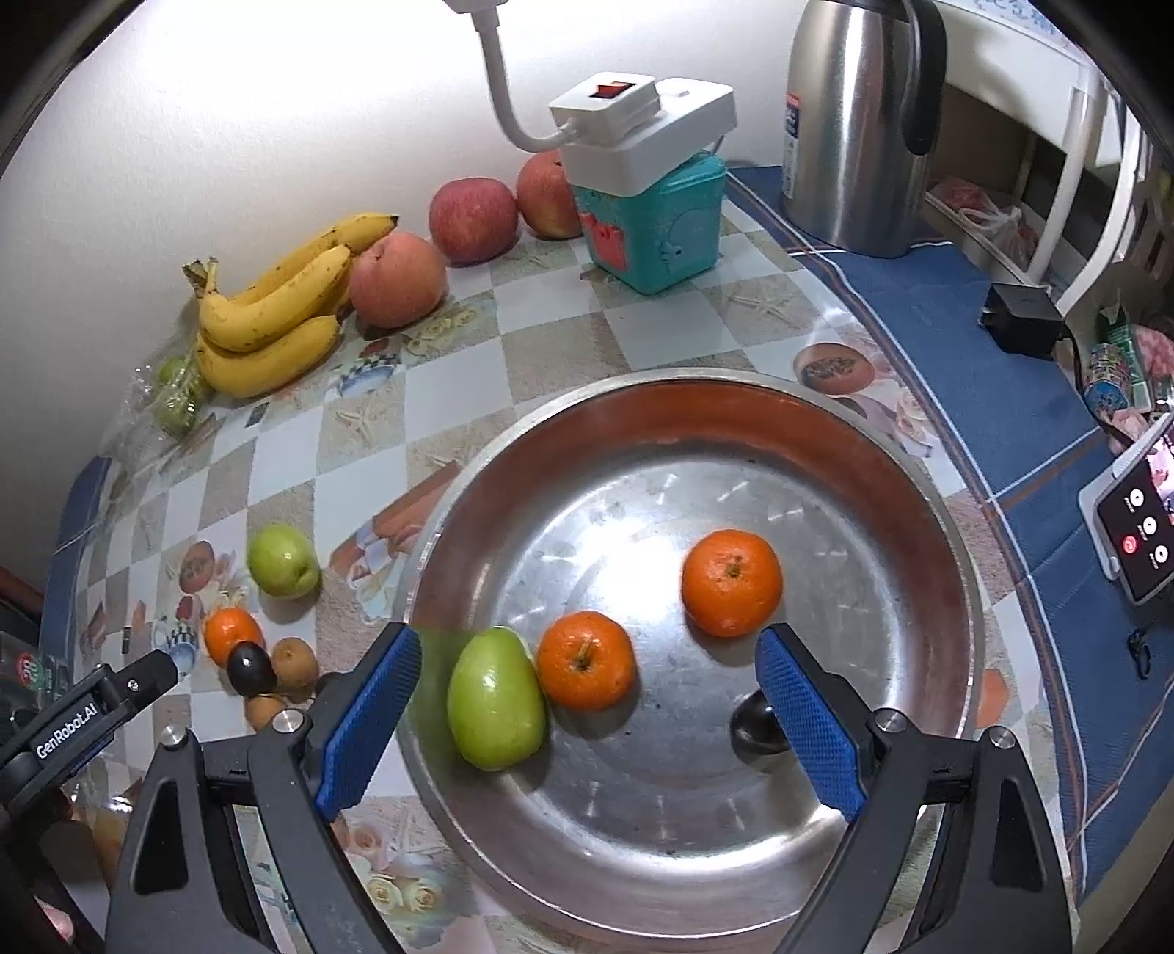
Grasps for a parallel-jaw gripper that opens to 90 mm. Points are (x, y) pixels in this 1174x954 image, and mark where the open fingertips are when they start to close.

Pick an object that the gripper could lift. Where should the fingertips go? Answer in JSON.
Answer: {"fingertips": [[661, 556], [790, 628]]}

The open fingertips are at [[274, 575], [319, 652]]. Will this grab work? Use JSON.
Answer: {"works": false, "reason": "finger_hits_object"}

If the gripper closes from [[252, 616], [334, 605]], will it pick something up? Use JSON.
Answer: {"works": false, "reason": "slips"}

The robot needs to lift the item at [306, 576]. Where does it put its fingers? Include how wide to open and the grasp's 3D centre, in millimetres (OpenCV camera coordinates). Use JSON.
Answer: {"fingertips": [[277, 619], [318, 521]], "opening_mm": 61, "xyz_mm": [-161, 36, 213]}

